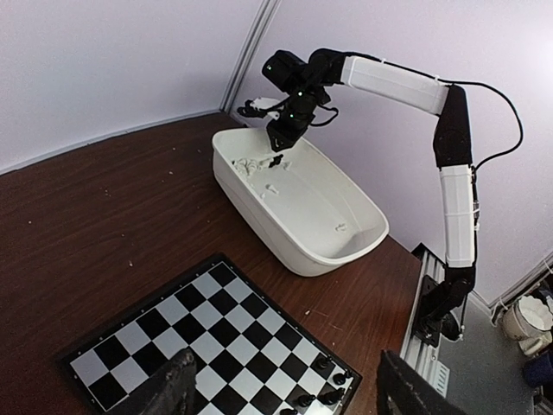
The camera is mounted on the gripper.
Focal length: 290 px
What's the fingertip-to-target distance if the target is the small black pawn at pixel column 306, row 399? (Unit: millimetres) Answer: About 277 millimetres.
